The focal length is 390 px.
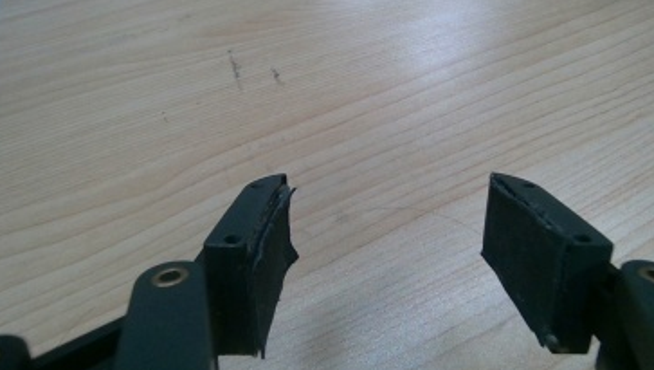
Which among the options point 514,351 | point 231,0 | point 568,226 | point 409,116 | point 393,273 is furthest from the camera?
point 231,0

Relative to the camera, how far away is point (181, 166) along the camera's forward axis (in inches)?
7.46

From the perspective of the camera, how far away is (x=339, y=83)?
0.691 feet

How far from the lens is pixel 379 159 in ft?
0.58

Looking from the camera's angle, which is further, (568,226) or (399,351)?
(399,351)

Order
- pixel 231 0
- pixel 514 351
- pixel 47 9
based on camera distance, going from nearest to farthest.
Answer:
pixel 514 351 < pixel 231 0 < pixel 47 9

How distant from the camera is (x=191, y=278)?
0.07m

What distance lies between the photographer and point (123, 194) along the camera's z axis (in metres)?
0.18

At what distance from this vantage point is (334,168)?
0.18m

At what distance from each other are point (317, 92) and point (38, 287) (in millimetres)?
149

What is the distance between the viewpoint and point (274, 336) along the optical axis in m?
0.14

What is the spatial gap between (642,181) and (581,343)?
4.61 inches

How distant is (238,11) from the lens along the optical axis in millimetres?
268

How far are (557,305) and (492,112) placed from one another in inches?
5.20

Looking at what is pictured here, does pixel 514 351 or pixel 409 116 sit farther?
pixel 409 116

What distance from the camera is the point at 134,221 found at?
0.17m

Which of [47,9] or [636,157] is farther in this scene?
[47,9]

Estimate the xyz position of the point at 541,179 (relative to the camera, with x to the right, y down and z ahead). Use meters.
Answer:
(0.090, -0.002, 0.159)

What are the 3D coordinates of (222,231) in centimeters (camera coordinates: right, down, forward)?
(-2.0, 0.9, 7.7)

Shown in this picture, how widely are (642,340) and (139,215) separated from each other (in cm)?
17.6

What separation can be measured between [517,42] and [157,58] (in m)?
0.21

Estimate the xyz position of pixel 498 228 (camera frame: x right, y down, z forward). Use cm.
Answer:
(4.2, 1.1, 9.3)

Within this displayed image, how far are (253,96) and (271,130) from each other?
1.17 inches
